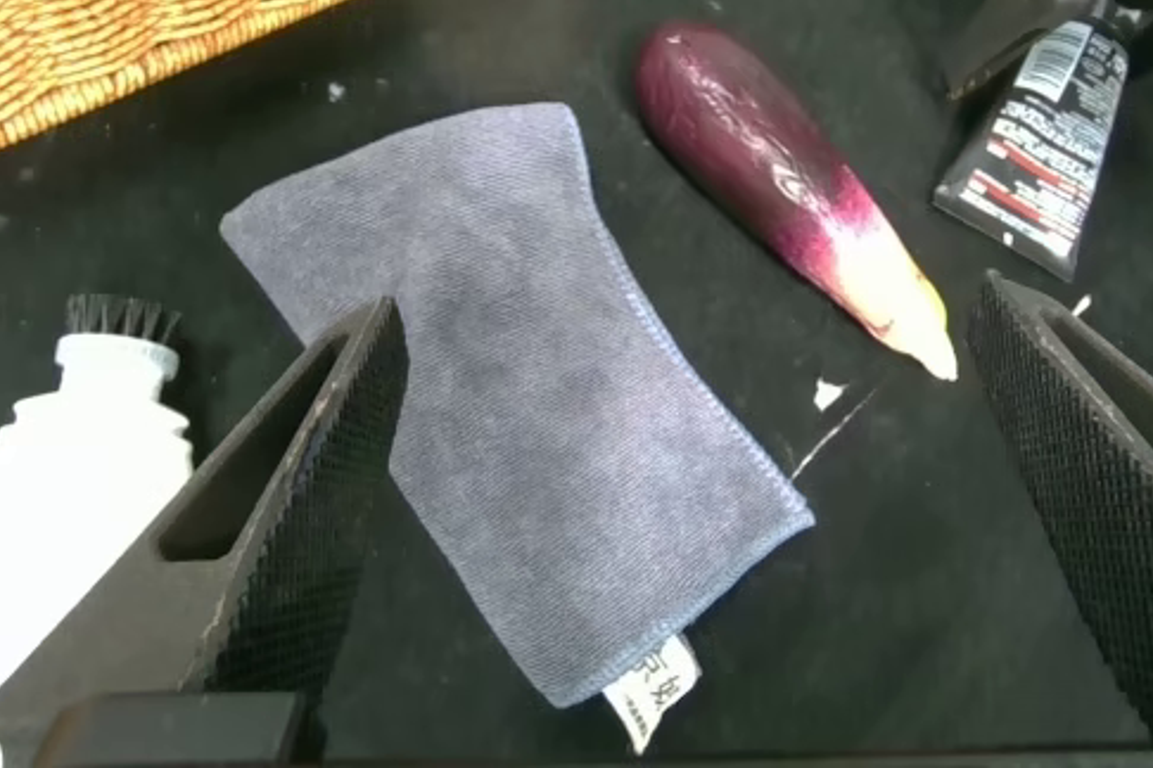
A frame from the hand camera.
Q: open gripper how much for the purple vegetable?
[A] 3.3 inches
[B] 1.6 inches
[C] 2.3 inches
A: [B]
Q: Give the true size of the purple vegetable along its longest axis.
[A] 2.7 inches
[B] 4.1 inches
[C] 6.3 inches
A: [C]
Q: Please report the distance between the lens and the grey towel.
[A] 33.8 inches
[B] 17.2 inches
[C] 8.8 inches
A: [C]
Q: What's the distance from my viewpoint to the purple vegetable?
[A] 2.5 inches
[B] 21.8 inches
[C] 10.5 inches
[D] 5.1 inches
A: [C]
